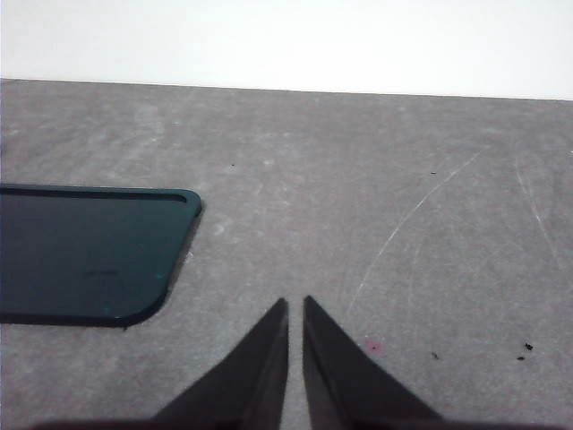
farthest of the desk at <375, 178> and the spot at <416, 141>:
The spot at <416, 141>.
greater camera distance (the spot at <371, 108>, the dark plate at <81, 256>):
The spot at <371, 108>.
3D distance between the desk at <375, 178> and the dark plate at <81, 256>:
29.0 cm.
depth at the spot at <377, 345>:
25.5 cm.
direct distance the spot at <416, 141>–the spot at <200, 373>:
40.5 cm.
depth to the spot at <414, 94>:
68.6 cm.
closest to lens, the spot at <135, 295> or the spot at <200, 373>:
The spot at <200, 373>.
